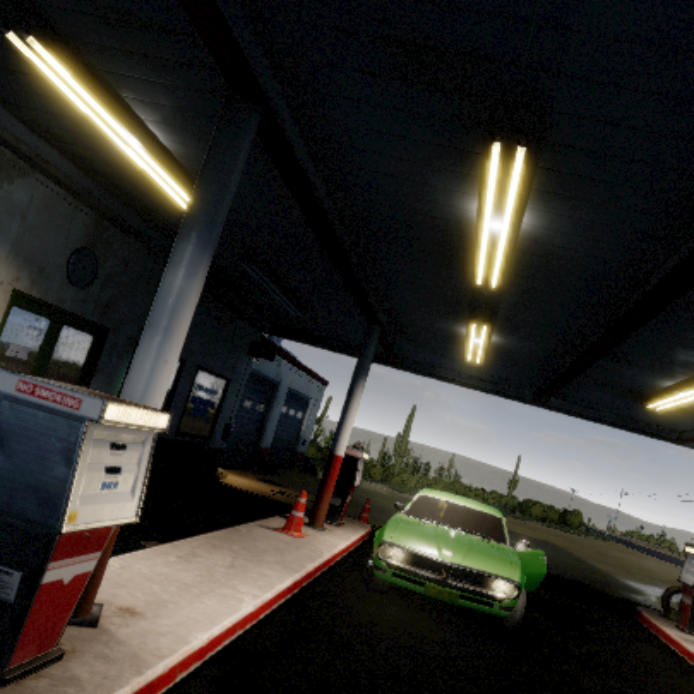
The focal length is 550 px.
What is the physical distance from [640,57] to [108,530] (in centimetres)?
405

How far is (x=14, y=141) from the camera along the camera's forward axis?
6.87m

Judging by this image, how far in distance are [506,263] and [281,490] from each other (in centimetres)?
1153

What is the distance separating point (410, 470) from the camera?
69.1 meters

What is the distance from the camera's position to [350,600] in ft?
21.6

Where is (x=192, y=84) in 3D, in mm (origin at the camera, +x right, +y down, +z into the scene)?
(-1217, -2118, 4875)

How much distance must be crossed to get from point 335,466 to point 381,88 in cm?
716

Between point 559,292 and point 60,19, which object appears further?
point 559,292

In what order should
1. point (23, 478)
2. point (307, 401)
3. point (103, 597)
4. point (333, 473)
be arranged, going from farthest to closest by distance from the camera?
point (307, 401), point (333, 473), point (103, 597), point (23, 478)

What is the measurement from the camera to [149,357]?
13.4 feet

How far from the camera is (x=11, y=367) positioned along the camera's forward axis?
793 centimetres

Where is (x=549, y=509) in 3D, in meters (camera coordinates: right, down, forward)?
(18.62, 14.95, 47.36)

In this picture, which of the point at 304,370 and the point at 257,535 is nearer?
the point at 257,535

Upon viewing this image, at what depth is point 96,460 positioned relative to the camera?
312 cm

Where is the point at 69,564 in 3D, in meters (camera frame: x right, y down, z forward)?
(-1.51, 1.21, 3.15)

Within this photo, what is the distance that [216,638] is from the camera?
4238 mm

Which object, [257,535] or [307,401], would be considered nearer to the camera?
[257,535]

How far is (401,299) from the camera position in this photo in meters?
8.93

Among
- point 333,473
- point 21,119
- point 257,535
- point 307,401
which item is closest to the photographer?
point 21,119

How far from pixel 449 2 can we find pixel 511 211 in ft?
6.13

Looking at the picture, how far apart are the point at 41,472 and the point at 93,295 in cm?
651

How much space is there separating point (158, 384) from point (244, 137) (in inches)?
77.1

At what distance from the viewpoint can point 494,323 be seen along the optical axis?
8.56 m
